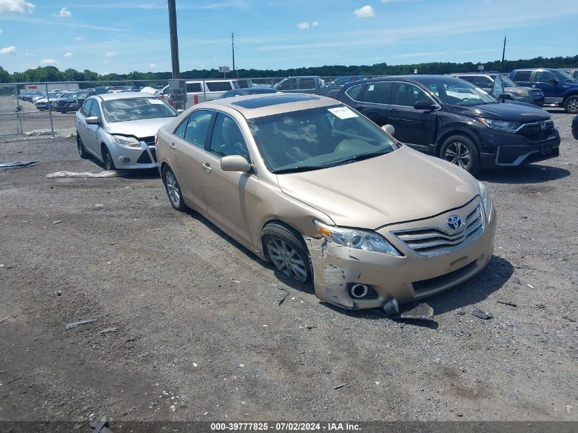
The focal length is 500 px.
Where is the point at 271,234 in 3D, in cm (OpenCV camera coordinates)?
(-16, 17, 462)

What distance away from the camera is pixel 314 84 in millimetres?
21953

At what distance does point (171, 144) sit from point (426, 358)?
4614 mm

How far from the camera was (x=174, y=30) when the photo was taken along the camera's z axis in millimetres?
17219

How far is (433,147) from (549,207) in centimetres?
273

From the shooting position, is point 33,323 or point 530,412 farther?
point 33,323

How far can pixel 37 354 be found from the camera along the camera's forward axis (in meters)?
3.83

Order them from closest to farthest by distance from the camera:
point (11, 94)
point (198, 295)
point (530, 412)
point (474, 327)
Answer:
point (530, 412)
point (474, 327)
point (198, 295)
point (11, 94)

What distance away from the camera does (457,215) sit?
4.16 m

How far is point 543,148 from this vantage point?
8.51 metres

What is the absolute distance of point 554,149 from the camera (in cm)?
869

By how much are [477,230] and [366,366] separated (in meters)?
1.69

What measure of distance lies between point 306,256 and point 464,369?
1.57 metres

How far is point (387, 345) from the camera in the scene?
3.71 meters

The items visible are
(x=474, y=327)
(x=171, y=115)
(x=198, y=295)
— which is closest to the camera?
(x=474, y=327)

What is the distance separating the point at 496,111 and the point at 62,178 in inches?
333

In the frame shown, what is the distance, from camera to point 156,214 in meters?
7.36

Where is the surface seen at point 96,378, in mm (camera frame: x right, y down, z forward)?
(-1349, 1137, 3490)

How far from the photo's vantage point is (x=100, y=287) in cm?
495

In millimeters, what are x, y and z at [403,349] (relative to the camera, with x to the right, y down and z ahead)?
(844, 980, 3654)

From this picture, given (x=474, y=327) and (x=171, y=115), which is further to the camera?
(x=171, y=115)

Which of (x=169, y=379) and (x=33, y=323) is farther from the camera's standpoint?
(x=33, y=323)

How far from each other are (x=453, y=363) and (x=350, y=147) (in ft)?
8.55
